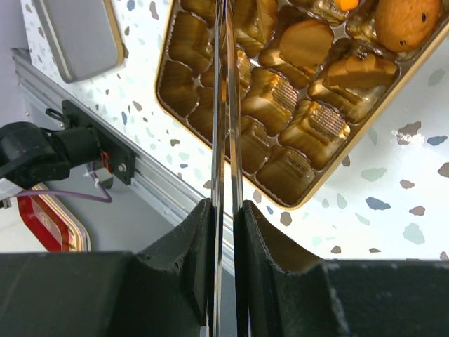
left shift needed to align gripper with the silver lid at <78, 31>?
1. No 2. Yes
2. Yes

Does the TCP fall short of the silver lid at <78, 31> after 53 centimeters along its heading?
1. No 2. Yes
1. No

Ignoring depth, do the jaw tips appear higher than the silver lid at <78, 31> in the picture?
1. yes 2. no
2. no

